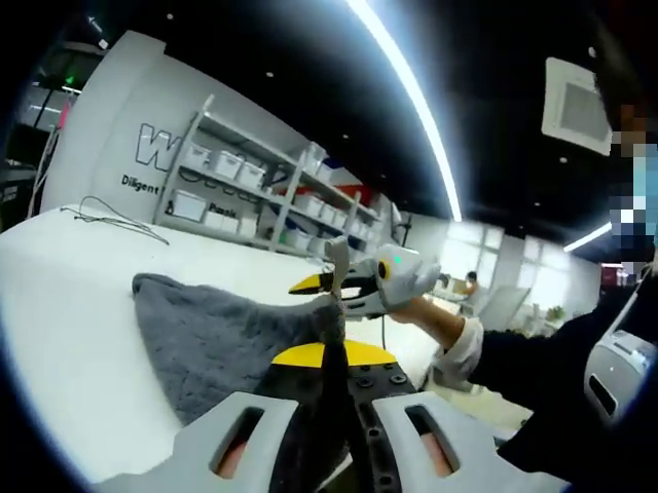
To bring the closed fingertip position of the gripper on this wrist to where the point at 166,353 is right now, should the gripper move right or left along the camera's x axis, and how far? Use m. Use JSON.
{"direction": "left", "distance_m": 0.164}

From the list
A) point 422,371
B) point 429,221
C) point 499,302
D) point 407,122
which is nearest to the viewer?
point 422,371

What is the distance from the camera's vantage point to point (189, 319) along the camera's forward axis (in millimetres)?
222

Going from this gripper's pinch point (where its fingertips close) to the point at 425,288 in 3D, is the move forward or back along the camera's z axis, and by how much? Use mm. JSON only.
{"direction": "forward", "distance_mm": 114}

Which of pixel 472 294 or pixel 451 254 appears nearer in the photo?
pixel 472 294

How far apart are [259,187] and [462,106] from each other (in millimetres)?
2969

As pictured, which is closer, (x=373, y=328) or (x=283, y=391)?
(x=283, y=391)

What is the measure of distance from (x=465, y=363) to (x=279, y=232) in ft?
8.77

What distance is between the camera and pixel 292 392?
0.07m

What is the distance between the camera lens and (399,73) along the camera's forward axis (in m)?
1.46

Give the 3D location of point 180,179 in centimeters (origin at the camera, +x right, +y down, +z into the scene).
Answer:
(-185.4, -81.3, 209.5)

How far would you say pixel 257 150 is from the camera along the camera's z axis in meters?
2.49

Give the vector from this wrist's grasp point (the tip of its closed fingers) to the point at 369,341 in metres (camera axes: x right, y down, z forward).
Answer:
(0.081, 0.154, 0.307)

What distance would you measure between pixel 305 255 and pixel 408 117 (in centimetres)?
251.5

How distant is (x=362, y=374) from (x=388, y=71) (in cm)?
264.6

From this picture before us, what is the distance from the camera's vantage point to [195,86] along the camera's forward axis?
1836 mm

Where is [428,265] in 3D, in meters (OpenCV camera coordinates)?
(0.113, 0.023, 0.241)

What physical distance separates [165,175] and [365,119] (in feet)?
9.17

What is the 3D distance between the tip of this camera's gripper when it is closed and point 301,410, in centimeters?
6.6

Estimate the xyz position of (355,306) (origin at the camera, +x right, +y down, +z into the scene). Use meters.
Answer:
(0.030, 0.080, 0.281)

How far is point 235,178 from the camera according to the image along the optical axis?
2.17 meters

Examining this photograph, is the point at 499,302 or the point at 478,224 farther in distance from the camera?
the point at 478,224

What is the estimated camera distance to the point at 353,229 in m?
4.24

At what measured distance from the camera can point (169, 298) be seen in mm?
240

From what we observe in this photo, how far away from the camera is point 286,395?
2.52 inches

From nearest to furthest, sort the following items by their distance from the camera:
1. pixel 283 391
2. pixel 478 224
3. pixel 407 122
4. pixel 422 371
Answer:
pixel 283 391, pixel 422 371, pixel 407 122, pixel 478 224

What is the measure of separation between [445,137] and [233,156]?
281.7 cm
